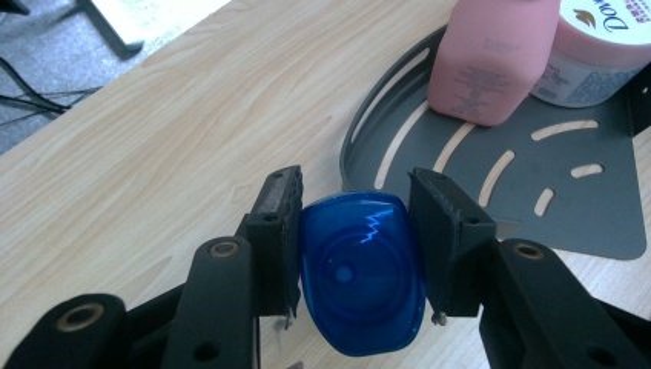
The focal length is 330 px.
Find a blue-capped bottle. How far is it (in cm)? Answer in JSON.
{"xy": [361, 280], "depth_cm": 8.9}
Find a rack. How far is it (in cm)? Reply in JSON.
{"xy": [584, 208], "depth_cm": 24.7}
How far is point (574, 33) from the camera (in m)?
0.225
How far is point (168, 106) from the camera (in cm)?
32.0
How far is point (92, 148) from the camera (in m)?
0.309
